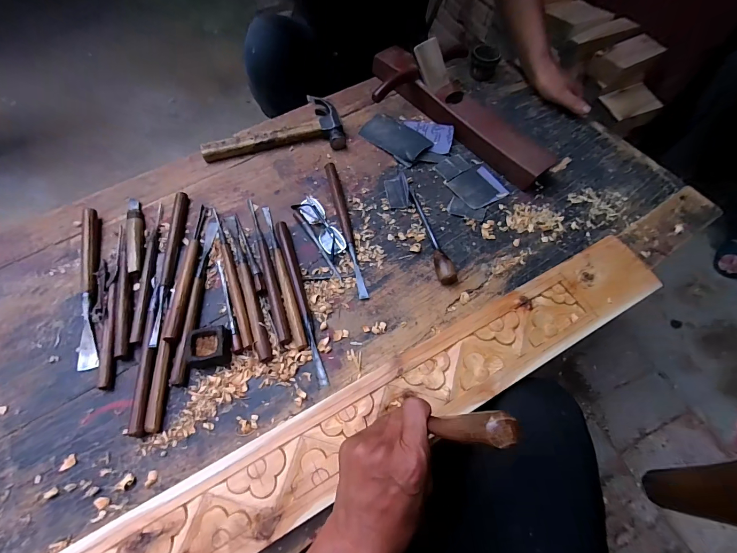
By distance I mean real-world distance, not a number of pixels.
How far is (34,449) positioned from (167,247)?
0.291 m

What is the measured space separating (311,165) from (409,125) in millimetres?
206

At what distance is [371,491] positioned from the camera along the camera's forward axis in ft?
0.940

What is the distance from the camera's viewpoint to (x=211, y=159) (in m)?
0.621

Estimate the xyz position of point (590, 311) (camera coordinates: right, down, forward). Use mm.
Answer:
(299, 48, 474)

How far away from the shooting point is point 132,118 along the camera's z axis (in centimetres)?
133.7

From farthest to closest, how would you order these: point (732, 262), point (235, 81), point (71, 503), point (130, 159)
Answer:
1. point (235, 81)
2. point (130, 159)
3. point (732, 262)
4. point (71, 503)

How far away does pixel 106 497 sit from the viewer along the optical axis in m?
0.400

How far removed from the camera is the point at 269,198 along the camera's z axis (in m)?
0.590

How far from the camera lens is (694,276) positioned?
3.414ft

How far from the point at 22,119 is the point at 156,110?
1.614 feet

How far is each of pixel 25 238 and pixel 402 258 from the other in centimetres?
58.6

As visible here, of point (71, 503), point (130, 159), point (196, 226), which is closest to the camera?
point (71, 503)

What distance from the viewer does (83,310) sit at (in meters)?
0.492

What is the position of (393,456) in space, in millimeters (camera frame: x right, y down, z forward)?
(20, 145, 284)

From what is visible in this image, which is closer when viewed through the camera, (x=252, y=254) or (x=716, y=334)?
(x=252, y=254)

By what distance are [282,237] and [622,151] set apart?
24.96 inches

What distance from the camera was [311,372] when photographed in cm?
46.0

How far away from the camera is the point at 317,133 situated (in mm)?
644

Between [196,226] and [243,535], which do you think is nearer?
[243,535]

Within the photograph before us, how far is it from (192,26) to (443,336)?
6.168 ft

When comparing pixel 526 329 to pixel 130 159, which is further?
pixel 130 159

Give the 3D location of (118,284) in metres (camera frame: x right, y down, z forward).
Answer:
(-0.359, 0.011, 0.507)
